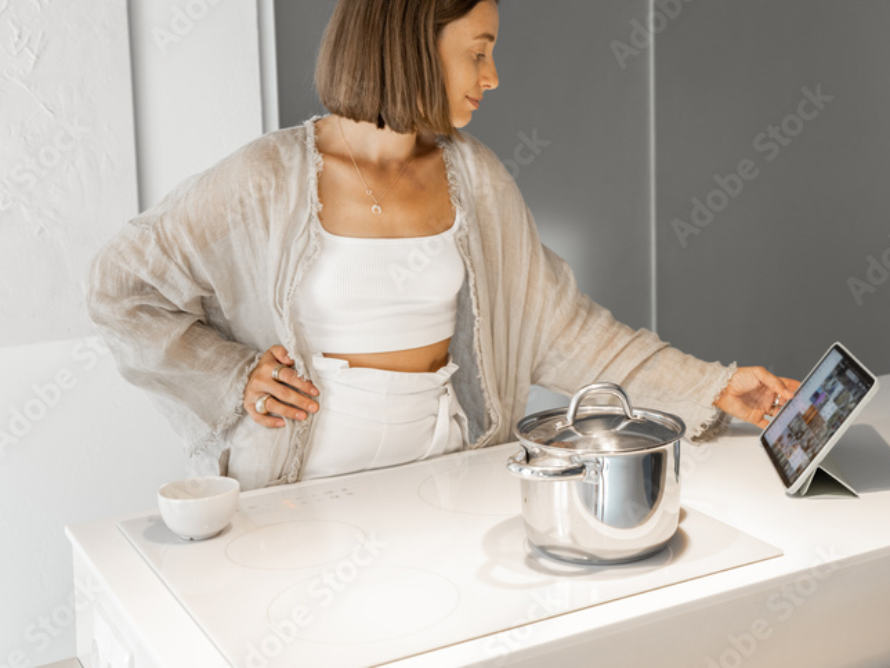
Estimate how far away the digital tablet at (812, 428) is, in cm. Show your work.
Edge pixels: (857, 358), (777, 473)
Physical size ~ 17.3 cm
Apparent size = sqrt((857 - 777)**2 + (473 - 358)**2) = 140 px
Focal length ~ 1110 px
Distance from the camera = focal length * physical size / apparent size = 1110 * 17.3 / 140 = 137.2 cm
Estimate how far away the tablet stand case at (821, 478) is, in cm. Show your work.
Edge pixels: (792, 495), (858, 496)
Physical size ~ 8.1 cm
Apparent size = sqrt((858 - 792)**2 + (496 - 495)**2) = 66 px
Distance from the camera = focal length * physical size / apparent size = 1110 * 8.1 / 66 = 136.2 cm
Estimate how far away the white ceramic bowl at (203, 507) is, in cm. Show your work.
Edge pixels: (156, 499), (238, 499)
Physical size ~ 8.9 cm
Apparent size = 238 - 156 = 82 px
Distance from the camera = focal length * physical size / apparent size = 1110 * 8.9 / 82 = 120.5 cm
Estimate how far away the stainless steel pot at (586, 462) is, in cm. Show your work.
Edge pixels: (599, 381), (598, 563)
Physical size ~ 18.0 cm
Apparent size = sqrt((599 - 598)**2 + (563 - 381)**2) = 182 px
Distance from the camera = focal length * physical size / apparent size = 1110 * 18.0 / 182 = 109.8 cm
